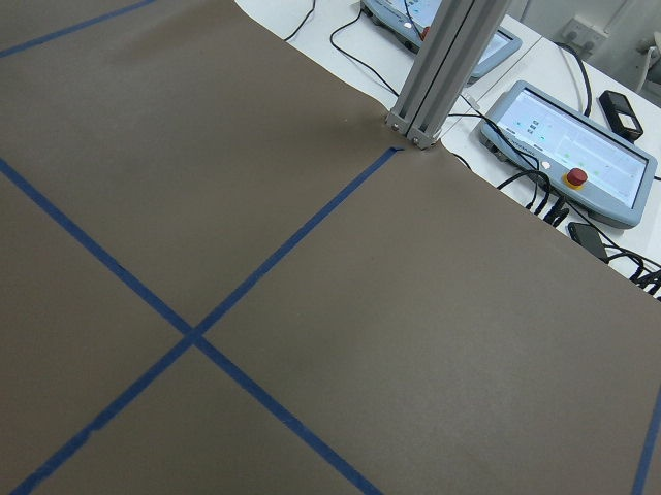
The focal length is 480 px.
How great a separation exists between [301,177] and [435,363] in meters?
0.250

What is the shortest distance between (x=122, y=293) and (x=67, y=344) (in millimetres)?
59

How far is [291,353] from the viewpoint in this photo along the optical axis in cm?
42.8

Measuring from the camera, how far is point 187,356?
0.403 m

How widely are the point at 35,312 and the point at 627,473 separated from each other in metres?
0.545

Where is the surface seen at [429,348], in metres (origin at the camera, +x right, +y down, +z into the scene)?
(0.095, 0.100, 0.464)

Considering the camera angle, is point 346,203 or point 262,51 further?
point 262,51

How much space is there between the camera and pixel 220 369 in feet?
1.326

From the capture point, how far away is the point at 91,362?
0.382m

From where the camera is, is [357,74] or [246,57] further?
[357,74]

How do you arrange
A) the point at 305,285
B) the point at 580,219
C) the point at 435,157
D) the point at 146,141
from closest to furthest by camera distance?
the point at 305,285
the point at 146,141
the point at 435,157
the point at 580,219

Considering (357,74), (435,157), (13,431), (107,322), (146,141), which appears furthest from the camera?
(357,74)

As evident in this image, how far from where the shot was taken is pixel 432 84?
55.5cm

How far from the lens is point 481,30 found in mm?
487

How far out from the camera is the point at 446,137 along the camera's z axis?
2.686 feet

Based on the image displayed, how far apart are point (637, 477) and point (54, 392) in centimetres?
51.3

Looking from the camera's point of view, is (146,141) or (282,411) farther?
(146,141)

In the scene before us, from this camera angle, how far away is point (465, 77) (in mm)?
534

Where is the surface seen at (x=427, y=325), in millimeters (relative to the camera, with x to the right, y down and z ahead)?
(95, 80, 478)

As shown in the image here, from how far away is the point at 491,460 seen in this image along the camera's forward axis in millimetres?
417

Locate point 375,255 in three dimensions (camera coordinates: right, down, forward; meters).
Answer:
(0.047, 0.010, 0.511)

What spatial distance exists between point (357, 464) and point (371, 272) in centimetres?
18.7

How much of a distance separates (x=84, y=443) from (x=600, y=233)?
0.752 m
